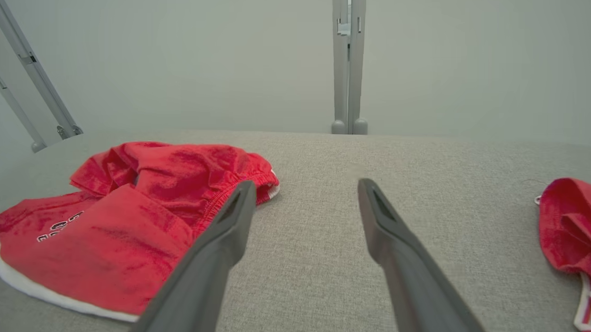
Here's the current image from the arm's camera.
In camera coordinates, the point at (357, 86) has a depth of 658 millimetres.
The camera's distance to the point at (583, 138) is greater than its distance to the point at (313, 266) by 390 millimetres.
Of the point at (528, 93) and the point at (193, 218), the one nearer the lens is the point at (193, 218).
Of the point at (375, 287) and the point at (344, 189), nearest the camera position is the point at (375, 287).
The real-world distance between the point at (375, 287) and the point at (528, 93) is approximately 670 millimetres.
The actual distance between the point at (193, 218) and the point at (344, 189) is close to 160 millimetres.
